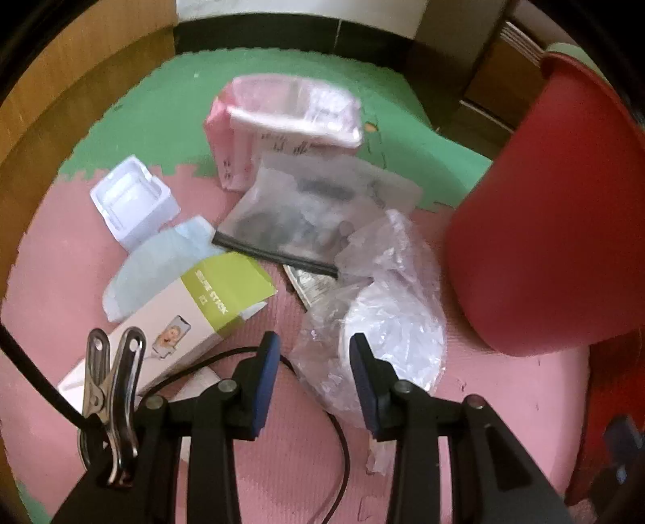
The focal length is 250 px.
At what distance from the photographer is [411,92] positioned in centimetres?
43.9

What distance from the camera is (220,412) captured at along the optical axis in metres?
0.063

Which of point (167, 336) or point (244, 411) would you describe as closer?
point (244, 411)

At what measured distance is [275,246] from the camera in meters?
0.201

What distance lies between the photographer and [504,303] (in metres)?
0.158

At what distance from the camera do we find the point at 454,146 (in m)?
0.364

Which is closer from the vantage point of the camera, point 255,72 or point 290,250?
point 290,250

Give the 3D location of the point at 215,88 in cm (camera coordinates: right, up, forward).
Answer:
(-18.1, 35.1, 34.0)

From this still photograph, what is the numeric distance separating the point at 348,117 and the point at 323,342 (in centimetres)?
16.3

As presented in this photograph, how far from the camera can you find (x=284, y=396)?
0.183 meters

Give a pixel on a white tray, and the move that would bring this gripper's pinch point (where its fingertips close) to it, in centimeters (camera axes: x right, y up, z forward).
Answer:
(133, 202), offset (-20.8, 12.0, 9.3)

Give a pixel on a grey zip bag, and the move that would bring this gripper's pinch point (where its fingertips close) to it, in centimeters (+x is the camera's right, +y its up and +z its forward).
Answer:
(306, 214), offset (-0.4, 8.5, 7.0)

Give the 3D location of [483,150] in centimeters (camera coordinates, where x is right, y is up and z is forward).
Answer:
(35.0, 25.3, 36.4)

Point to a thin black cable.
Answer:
[346,460]

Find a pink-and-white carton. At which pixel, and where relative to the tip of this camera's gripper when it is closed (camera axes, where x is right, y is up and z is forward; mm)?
(286, 125), offset (-16, 132, 9)

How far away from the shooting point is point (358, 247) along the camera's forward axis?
0.570 ft

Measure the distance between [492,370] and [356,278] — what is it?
207mm

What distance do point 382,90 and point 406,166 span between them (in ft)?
0.877

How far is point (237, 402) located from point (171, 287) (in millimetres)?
122

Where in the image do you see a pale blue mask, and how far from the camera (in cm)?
(157,262), 18.3 cm

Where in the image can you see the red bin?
[556,226]

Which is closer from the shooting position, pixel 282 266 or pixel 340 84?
pixel 282 266

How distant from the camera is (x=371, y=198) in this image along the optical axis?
203 mm
